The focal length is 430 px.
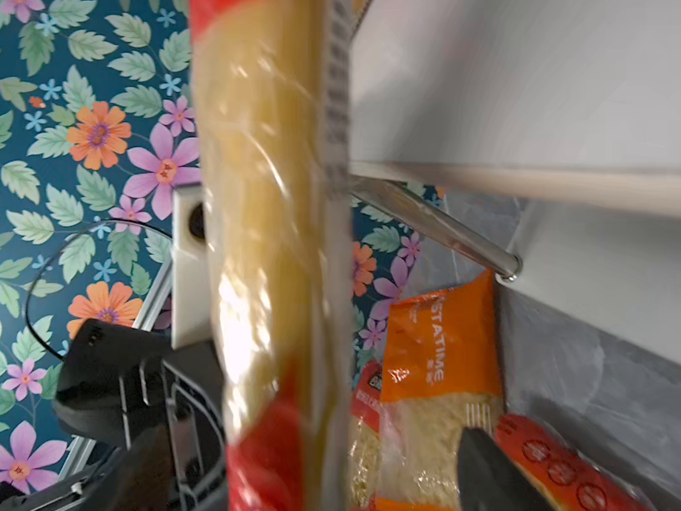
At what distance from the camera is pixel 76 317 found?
0.684 metres

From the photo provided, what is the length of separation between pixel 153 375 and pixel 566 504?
34.3 centimetres

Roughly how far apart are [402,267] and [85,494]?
0.647 m

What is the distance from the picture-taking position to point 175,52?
0.665m

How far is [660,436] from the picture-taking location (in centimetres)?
38.2

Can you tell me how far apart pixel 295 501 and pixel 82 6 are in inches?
30.52

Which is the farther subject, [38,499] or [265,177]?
[38,499]

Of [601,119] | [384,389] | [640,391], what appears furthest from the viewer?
[384,389]

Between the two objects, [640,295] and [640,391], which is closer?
[640,295]

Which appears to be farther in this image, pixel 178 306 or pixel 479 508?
pixel 178 306

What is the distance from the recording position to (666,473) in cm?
37.1

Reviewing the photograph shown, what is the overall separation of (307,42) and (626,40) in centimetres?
5.9

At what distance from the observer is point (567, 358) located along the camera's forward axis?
1.561ft

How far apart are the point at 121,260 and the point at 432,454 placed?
0.540 metres

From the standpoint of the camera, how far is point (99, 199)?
0.666 m

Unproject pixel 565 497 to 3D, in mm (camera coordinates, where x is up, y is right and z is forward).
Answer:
(-179, 178, 380)

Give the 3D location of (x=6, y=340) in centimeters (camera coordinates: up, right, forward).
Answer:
(-12.5, -53.3, 65.4)

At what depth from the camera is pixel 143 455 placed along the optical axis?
0.083 meters

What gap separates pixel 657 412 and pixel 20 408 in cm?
83.6

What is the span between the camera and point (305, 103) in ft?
0.281

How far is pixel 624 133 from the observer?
73mm

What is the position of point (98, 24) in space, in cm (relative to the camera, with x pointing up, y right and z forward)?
(34.9, -39.2, 62.0)

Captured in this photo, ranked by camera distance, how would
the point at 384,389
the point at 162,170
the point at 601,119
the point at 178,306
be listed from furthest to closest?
the point at 162,170 > the point at 384,389 > the point at 178,306 > the point at 601,119
